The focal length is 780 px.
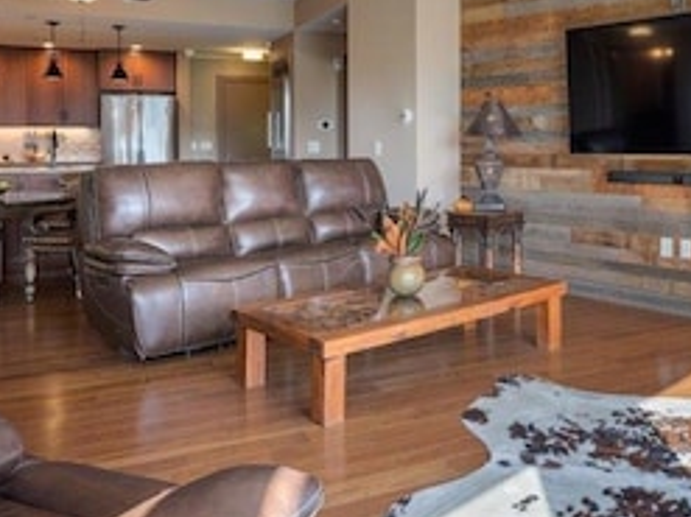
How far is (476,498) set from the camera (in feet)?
8.10

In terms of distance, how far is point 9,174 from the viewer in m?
7.67

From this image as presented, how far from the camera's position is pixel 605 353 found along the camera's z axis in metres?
3.93

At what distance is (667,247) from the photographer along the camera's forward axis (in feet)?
15.5

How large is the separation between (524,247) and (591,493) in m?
3.41

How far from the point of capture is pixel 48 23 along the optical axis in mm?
8127

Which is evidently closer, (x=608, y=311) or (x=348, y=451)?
(x=348, y=451)

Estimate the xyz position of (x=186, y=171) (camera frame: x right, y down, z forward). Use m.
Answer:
(-0.89, -0.53, 4.72)

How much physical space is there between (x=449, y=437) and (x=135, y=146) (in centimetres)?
794

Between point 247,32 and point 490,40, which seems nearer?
point 490,40

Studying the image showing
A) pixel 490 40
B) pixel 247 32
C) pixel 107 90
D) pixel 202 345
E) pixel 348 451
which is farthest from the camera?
pixel 107 90

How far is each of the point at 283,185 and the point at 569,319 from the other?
77.4 inches

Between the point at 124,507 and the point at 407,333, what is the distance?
6.01ft

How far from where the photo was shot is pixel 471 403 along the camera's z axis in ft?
10.8

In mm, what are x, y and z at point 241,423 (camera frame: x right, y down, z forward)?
(-366, 616, 3260)

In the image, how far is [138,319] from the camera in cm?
406

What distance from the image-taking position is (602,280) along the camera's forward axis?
5.17 metres

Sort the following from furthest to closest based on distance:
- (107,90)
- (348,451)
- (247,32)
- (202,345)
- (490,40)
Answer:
1. (107,90)
2. (247,32)
3. (490,40)
4. (202,345)
5. (348,451)

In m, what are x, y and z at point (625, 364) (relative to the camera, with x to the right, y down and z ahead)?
(1.38, 0.51, 3.72)

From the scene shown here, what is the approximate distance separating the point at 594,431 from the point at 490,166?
289cm

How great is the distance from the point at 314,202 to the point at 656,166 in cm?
223

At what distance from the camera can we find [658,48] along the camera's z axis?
4.48m
